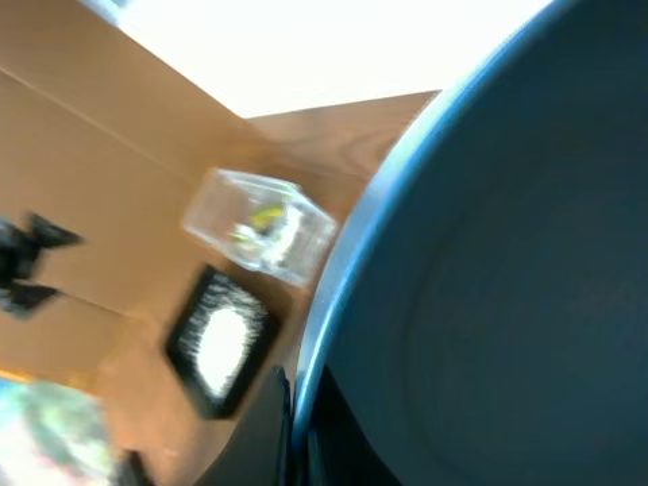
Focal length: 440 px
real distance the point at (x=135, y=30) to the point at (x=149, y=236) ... 49.2 cm.
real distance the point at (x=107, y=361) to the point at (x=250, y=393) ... 66.9 cm.
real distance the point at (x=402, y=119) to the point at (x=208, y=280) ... 45.5 cm.
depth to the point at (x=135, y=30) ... 96.0 cm.
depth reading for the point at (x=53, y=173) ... 95.0 cm.
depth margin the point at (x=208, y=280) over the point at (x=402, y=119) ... 17.3 cm.
